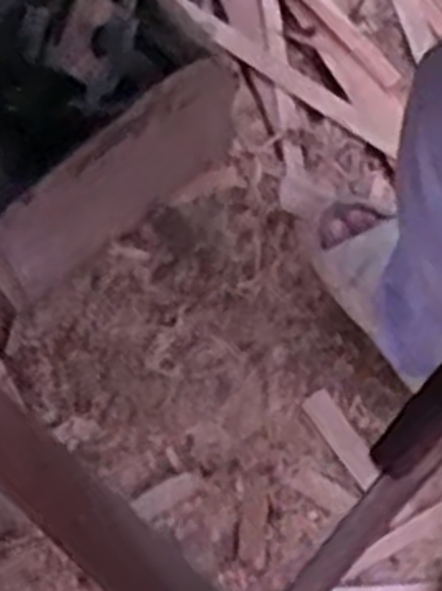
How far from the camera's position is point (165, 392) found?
4.174 ft

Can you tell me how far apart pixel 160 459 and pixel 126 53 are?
17.61 inches

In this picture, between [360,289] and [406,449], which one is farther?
[360,289]

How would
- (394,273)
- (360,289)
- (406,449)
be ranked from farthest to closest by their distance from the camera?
(360,289) > (394,273) > (406,449)

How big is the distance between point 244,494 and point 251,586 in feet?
0.344

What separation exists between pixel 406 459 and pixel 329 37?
1080 mm

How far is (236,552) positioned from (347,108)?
560mm

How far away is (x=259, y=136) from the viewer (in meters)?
1.366

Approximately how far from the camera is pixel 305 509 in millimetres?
1219

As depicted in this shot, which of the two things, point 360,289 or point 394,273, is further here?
point 360,289

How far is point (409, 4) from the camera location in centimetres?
140.9

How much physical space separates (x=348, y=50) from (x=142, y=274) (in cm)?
39.3

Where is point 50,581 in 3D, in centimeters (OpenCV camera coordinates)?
(-18.2, 30.7, 117.4)

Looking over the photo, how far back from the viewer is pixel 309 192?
1335 mm

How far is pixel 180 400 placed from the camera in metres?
1.267

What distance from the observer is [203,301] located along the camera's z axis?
1.309 meters

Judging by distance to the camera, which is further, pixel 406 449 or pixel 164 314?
pixel 164 314

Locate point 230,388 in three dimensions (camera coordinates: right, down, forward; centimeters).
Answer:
(1.1, 10.9, 127.4)

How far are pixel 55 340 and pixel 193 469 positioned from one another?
0.743 ft

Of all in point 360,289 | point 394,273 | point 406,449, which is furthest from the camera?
point 360,289

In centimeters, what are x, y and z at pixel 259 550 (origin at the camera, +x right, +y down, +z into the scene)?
(4.3, 28.0, 119.2)

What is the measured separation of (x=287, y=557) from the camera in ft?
3.872

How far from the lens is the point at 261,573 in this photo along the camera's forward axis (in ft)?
3.851
